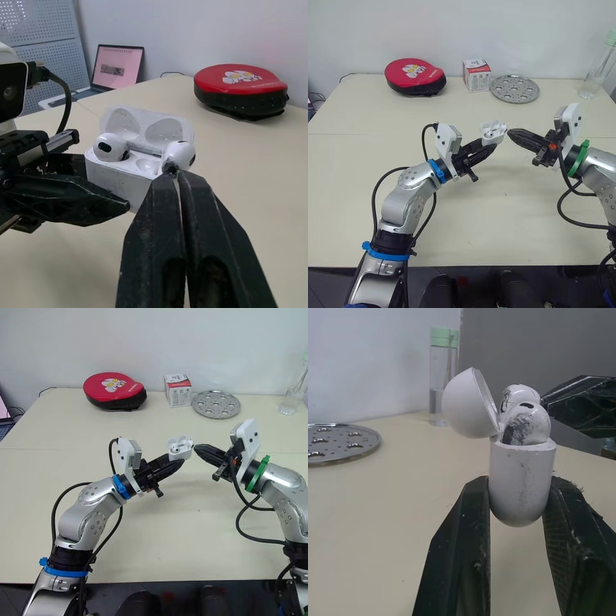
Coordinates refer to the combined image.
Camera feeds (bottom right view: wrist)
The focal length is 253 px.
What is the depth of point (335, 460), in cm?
40.7
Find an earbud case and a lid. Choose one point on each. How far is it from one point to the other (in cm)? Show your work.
Earbud case: pixel (521, 481), depth ≈ 7.4 cm
Lid: pixel (470, 403), depth ≈ 7.5 cm
Gap in the image plane ≈ 2.8 cm
Depth gap = 7.5 - 7.4 = 0.1 cm
Straight-line distance = sqrt(gap in the image plane^2 + depth gap^2) = sqrt(2.8^2 + 0.1^2) = 2.8 cm
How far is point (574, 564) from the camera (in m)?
0.061
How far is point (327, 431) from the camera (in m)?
0.520
